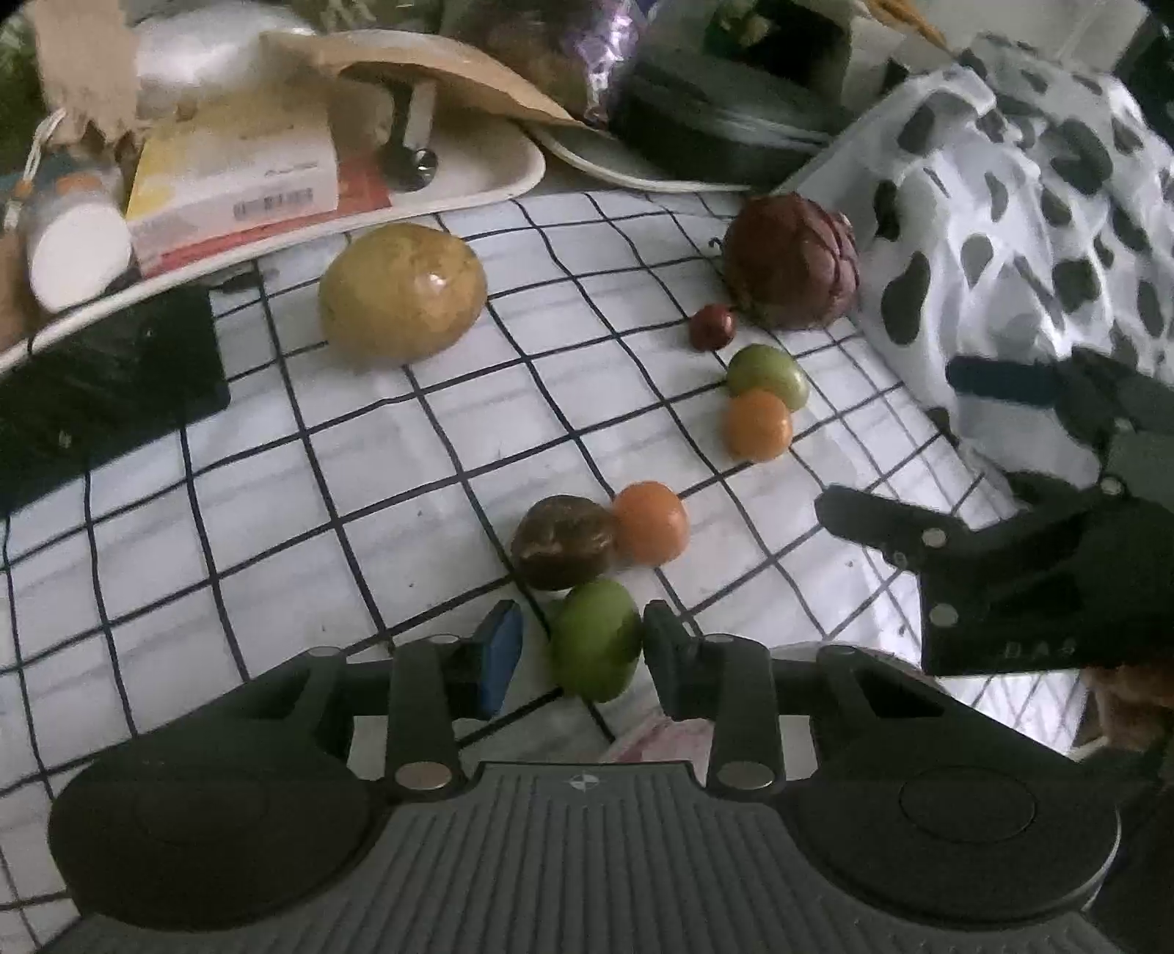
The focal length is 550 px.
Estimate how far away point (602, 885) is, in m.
0.043
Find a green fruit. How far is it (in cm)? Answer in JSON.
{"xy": [595, 639], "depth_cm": 14.6}
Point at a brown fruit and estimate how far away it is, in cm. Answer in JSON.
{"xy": [563, 541], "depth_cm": 16.2}
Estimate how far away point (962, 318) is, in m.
0.280
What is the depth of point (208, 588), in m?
0.142
